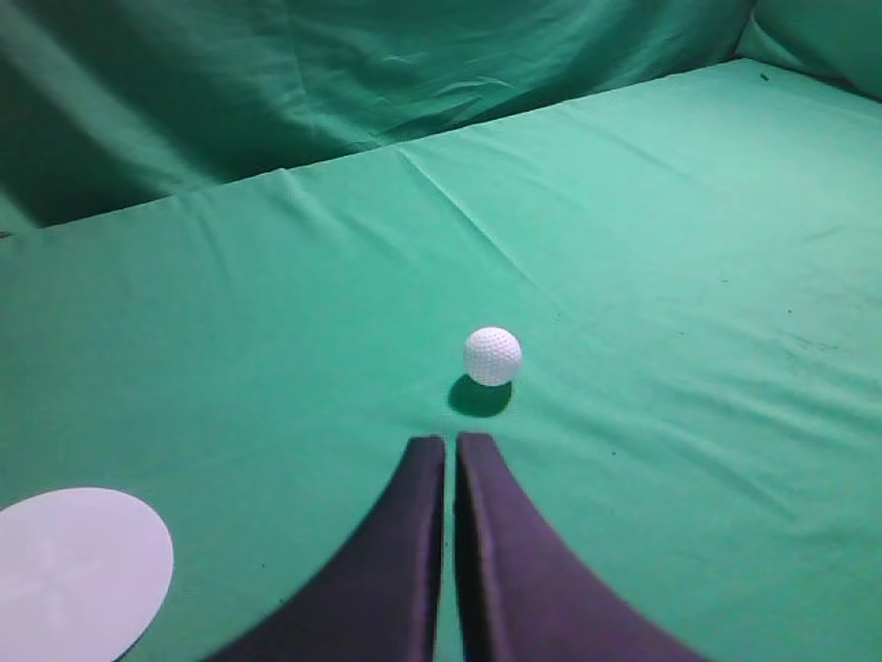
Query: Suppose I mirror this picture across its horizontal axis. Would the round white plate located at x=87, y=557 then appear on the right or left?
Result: Left.
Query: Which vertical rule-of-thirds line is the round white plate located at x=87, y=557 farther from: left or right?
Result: Right.
